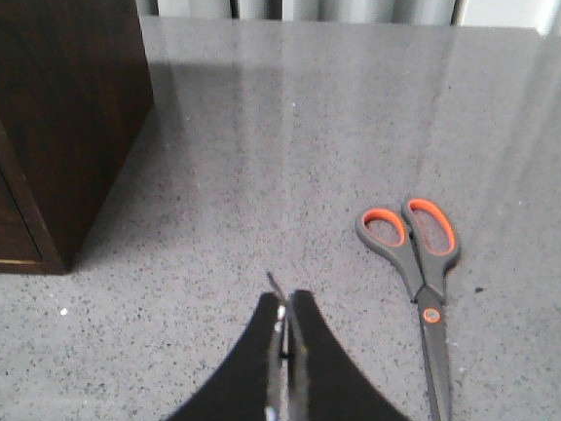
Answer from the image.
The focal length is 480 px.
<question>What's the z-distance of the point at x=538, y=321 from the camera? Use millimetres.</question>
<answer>326 millimetres, roughly.</answer>
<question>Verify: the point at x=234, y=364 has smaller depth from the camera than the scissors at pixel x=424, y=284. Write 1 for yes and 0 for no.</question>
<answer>1</answer>
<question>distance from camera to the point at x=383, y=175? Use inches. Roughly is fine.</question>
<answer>It's 17 inches away.</answer>
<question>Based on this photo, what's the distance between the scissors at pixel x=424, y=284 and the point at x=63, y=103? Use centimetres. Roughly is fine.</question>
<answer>Close to 28 centimetres.</answer>
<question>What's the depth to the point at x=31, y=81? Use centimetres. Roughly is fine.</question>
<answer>29 centimetres, roughly.</answer>
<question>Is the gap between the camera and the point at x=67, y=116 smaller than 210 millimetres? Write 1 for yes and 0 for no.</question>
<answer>0</answer>
